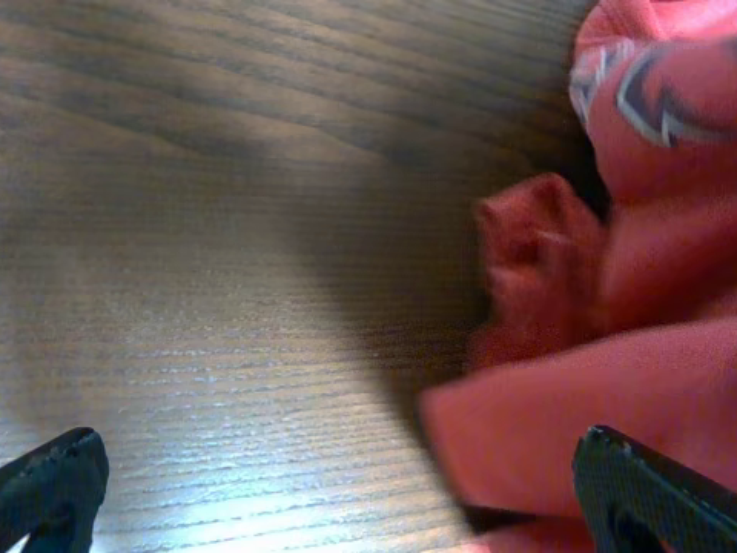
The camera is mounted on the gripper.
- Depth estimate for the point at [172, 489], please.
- 17.3 cm
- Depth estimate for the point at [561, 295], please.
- 22.3 cm
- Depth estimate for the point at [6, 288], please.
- 15.8 cm
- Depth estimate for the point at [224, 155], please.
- 19.4 cm
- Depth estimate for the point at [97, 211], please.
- 17.2 cm
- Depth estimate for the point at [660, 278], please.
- 19.8 cm
